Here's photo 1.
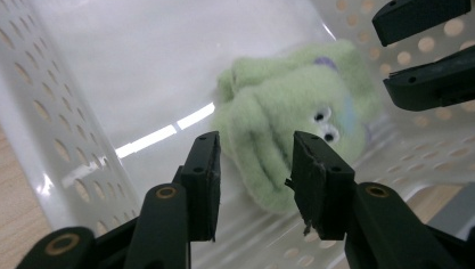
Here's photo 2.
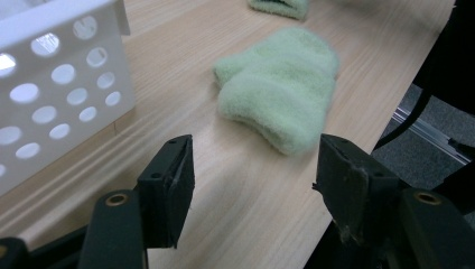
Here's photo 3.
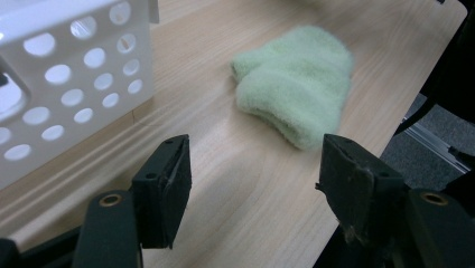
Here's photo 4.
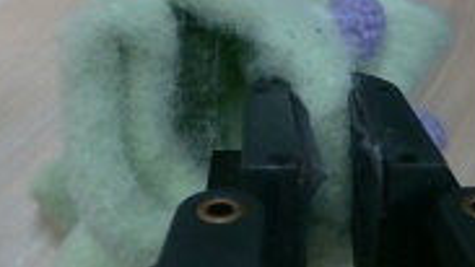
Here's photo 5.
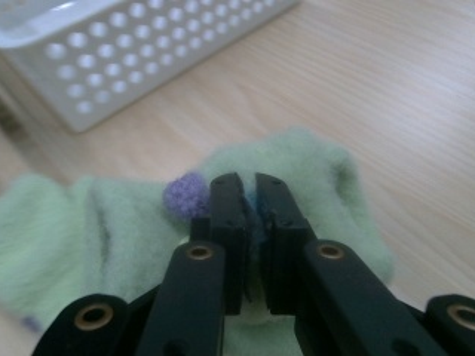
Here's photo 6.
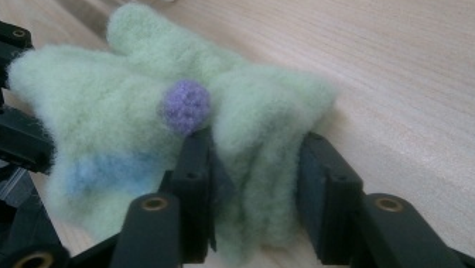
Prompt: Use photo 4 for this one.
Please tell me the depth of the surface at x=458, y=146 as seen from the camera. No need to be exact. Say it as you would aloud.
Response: Eight inches.

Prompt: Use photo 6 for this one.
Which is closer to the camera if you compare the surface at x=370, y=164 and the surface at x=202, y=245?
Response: The surface at x=202, y=245.

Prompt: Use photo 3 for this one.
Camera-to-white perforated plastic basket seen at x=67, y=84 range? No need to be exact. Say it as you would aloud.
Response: Four inches.

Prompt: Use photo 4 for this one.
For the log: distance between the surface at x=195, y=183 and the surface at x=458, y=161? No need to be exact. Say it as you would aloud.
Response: Five inches.

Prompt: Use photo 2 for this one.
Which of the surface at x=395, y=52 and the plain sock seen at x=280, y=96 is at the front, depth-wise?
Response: The plain sock seen at x=280, y=96.

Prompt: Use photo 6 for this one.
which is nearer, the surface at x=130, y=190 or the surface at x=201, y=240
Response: The surface at x=201, y=240.

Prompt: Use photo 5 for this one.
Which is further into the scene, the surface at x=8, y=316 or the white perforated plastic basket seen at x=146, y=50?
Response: The white perforated plastic basket seen at x=146, y=50.

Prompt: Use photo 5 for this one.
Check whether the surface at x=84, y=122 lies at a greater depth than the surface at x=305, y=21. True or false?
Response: False.

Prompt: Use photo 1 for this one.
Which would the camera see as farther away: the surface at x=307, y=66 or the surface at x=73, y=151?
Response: The surface at x=307, y=66.

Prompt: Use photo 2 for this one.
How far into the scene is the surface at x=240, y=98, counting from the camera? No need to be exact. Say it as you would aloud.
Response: Six inches.

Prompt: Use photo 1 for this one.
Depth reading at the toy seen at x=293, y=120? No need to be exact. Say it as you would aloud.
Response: Five inches.

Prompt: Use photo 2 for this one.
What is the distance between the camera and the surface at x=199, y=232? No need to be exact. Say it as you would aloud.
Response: Five inches.

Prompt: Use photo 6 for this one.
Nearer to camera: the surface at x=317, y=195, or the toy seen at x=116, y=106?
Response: The surface at x=317, y=195.

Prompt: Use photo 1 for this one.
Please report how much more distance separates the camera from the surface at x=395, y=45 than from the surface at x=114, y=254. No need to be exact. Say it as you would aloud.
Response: Four inches.

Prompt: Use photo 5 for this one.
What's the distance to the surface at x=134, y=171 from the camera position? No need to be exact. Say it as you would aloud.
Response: Nine inches.

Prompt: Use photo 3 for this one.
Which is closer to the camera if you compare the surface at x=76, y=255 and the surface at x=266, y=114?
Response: The surface at x=76, y=255.

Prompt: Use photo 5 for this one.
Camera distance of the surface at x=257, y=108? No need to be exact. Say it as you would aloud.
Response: Ten inches.

